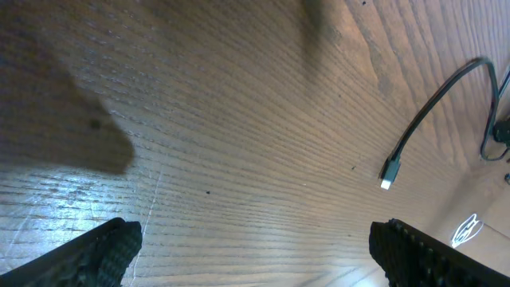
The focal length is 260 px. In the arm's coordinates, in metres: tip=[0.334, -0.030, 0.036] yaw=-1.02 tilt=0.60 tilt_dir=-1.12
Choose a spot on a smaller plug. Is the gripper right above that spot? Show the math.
Smaller plug: at (392, 164)
Going straight down, the gripper lands at: (201, 171)
Gap right in the image ≈ 0.185 m
Gap up in the image ≈ -0.061 m (as if seen from straight overhead; perspective puts the point's pixel above the landing spot)
Image right, in the arm's axes = (cos(yaw), sin(yaw)) = (cos(-1.02), sin(-1.02)) = (0.523, -0.852)
Image up, in the arm's axes = (-sin(yaw), cos(yaw)) = (0.852, 0.523)
Move = gap right × image right + gap up × image up = 0.185 × (0.523, -0.852) + (-0.061) × (0.852, 0.523) = (0.045, -0.190) m
New position = tip + move = (0.334, -0.030) + (0.045, -0.190) = (0.379, -0.220) m
Length of the move = √(0.045² + (-0.190)²) = 0.195 m
Lined up (within 0.02 m)? 0.195 ≥ 0.02, so no
